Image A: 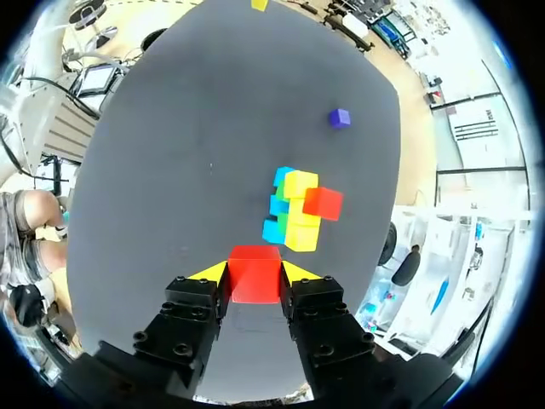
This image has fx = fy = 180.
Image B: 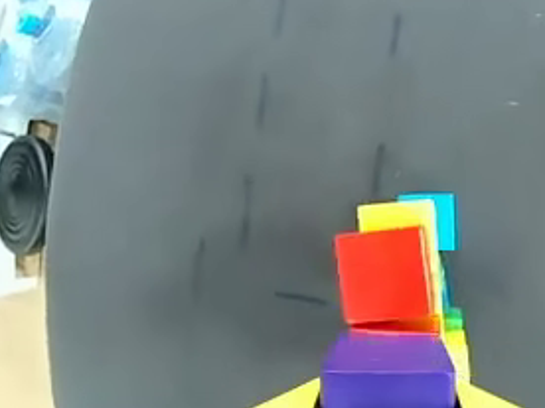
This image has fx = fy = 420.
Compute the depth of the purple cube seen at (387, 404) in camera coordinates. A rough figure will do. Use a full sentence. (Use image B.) The purple cube seen at (387, 404) appears at a camera distance of 9 cm.
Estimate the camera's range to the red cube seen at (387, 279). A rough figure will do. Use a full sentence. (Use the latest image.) The camera is separated from the red cube seen at (387, 279) by 13 cm.
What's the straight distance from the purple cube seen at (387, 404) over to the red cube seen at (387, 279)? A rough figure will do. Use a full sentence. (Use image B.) The actual distance between the purple cube seen at (387, 404) and the red cube seen at (387, 279) is close to 5 cm.
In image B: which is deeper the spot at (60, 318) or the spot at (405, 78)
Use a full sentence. Between the spot at (405, 78) and the spot at (60, 318), the one that lies farther from the camera is the spot at (60, 318).
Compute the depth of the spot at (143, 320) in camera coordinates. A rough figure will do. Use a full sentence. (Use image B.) Looking through the camera, the spot at (143, 320) is about 31 cm away.
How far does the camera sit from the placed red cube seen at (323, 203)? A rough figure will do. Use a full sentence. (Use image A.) The placed red cube seen at (323, 203) lies at roughly 18 cm from the camera.
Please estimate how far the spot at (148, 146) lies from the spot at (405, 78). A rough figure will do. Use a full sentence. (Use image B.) The distance separating the spot at (148, 146) and the spot at (405, 78) is roughly 20 cm.
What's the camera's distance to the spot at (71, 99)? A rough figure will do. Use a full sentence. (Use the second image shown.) The spot at (71, 99) has a depth from the camera of 36 cm.
